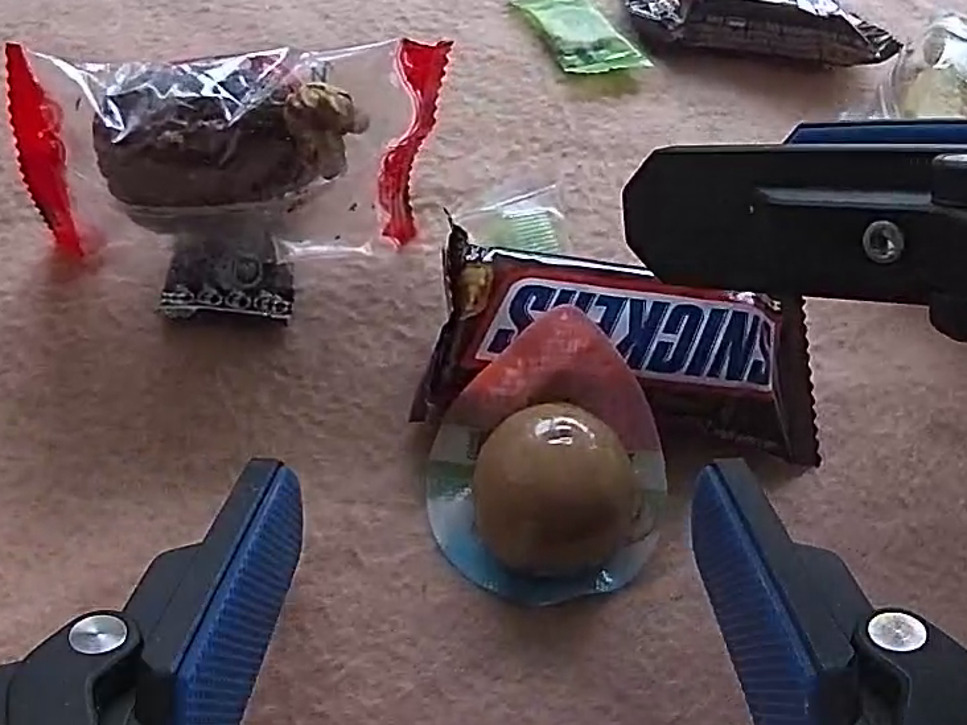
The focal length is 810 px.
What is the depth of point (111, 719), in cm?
6.6
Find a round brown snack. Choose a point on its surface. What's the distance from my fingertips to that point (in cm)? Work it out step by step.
Where the fingertips would meet: pixel (496, 474), depth ~ 13.1 cm
Round brown snack: pixel (552, 485), depth ~ 12.1 cm
Forward = object depth - fingertip depth = 12.1 - 13.1 = -1.0 cm
Right of the fingertips ~ 0.9 cm
Down from the fingertips ~ -0.1 cm
Distance = sqrt(forward**2 + right**2 + down**2) = sqrt((-1.0)**2 + 0.9**2 + (-0.1)**2) = 1.3 cm
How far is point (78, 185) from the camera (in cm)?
15.1
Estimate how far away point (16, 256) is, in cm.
16.0
